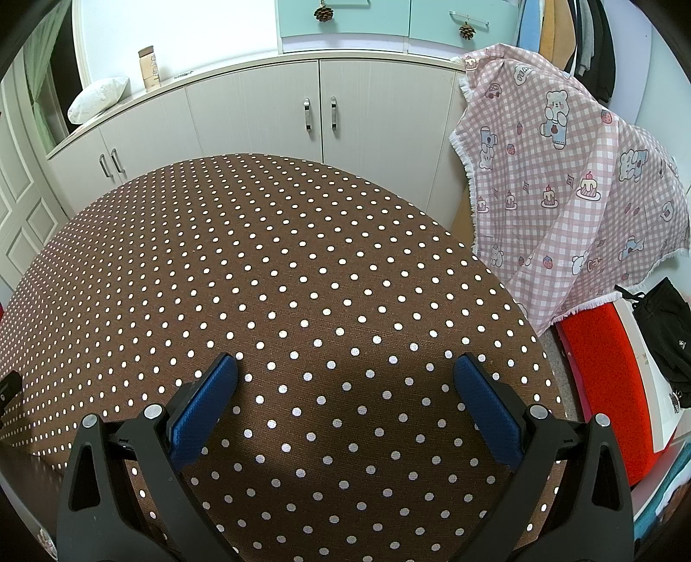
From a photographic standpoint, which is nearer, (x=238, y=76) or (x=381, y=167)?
(x=238, y=76)

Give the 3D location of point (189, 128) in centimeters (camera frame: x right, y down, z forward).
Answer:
(-45.6, -45.1, 59.1)

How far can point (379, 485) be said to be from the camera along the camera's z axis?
0.080m

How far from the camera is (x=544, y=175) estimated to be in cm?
42.7

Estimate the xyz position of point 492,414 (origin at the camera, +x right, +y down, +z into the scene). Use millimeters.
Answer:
(49, 44, 71)

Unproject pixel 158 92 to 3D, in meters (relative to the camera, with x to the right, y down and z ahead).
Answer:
(-0.533, -0.540, 0.471)

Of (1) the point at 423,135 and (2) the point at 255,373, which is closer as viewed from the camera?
(2) the point at 255,373

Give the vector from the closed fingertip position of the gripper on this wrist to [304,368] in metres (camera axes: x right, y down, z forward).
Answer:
(-0.019, 0.001, -0.018)

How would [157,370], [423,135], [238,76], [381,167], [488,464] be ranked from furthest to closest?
[381,167] > [423,135] > [238,76] > [157,370] > [488,464]

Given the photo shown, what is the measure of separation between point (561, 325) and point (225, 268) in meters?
0.984

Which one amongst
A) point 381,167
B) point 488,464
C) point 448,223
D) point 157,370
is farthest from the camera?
point 448,223

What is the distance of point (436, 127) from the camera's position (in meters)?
0.661

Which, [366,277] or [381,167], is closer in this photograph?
[366,277]

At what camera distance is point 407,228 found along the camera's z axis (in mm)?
162

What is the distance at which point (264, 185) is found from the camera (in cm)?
19.4

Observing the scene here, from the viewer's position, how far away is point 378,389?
0.344 feet

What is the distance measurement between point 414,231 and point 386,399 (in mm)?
102

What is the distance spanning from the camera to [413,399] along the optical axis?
101 millimetres

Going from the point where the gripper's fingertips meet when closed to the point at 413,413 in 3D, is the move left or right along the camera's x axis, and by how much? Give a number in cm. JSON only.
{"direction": "right", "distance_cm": 2.7}

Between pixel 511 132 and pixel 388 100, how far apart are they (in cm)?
33.8

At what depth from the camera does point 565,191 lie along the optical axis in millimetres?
372

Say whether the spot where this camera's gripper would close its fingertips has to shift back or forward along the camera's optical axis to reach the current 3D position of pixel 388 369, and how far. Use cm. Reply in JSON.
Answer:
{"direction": "back", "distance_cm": 1.9}

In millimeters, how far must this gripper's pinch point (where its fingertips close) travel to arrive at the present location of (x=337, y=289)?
34

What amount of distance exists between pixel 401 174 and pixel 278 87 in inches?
18.24

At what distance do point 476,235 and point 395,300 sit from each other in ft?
2.431

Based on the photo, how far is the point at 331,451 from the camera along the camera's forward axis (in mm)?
89

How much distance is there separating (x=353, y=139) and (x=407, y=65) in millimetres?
278
